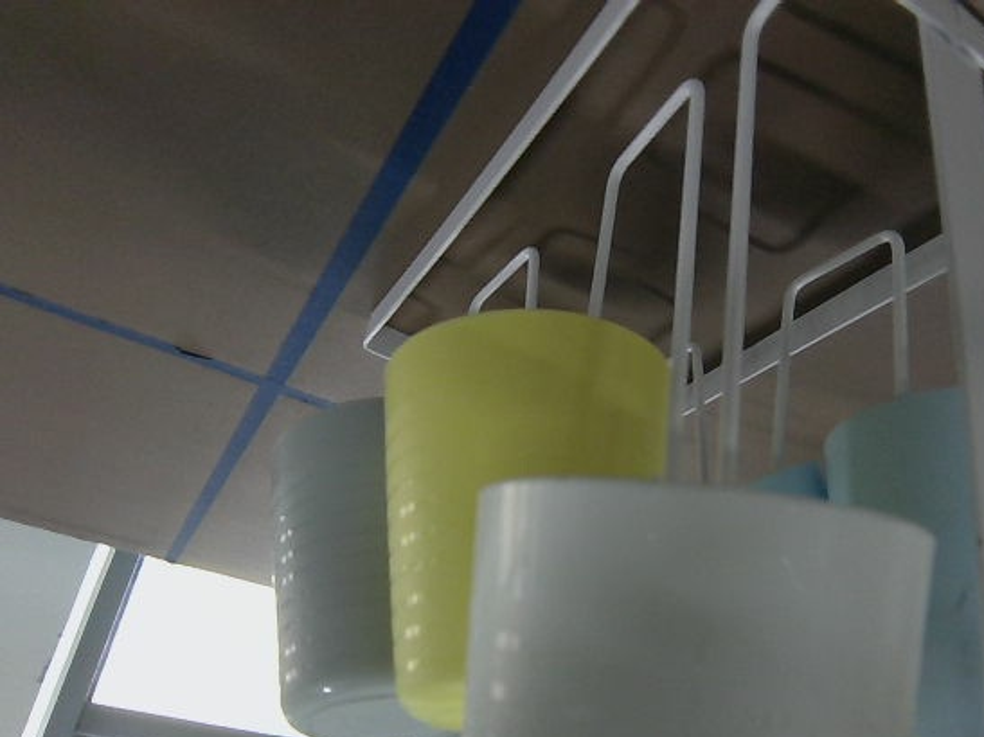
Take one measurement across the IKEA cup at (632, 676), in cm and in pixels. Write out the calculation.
Actual size ≈ 6.1 cm
Edges: (470, 666), (912, 695)
Apparent size = √((912 - 470)² + (695 - 666)²) = 443 px
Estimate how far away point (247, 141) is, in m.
0.262
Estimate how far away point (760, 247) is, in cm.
27.5
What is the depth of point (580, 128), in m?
0.240
